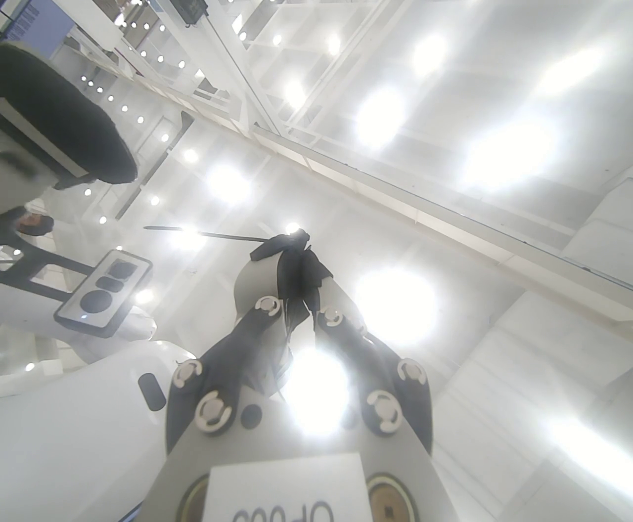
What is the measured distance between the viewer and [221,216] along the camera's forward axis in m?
4.530

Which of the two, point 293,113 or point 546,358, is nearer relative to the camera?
point 546,358

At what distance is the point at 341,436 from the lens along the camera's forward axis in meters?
0.064

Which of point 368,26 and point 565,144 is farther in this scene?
point 368,26

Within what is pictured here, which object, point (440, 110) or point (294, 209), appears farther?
point (294, 209)

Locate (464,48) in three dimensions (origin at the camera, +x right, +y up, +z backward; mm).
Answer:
(2096, 2767, -2895)

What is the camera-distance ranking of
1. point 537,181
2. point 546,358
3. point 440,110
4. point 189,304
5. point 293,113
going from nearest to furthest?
1. point 546,358
2. point 537,181
3. point 440,110
4. point 293,113
5. point 189,304

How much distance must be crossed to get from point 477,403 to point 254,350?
2833 mm

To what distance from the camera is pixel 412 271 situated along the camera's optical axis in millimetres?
2836

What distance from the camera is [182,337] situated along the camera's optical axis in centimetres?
414.6

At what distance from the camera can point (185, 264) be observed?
4510 millimetres

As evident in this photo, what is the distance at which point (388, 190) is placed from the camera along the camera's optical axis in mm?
2288

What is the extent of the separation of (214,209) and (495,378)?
16.371 feet

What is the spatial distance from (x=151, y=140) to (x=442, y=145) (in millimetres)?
6347

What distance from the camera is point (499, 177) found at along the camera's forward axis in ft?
7.462

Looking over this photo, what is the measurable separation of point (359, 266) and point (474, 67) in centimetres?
292.8

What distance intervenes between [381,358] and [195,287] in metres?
4.802

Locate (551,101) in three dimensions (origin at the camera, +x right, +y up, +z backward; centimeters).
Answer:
(242.3, 155.0, -216.4)

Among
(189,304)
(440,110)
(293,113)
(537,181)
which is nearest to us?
(537,181)

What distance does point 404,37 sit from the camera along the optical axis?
3.135m

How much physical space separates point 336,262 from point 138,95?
22.315 ft

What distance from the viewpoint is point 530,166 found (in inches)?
84.90

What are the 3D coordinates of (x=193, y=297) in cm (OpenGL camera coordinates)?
(-218.3, -74.8, -433.5)
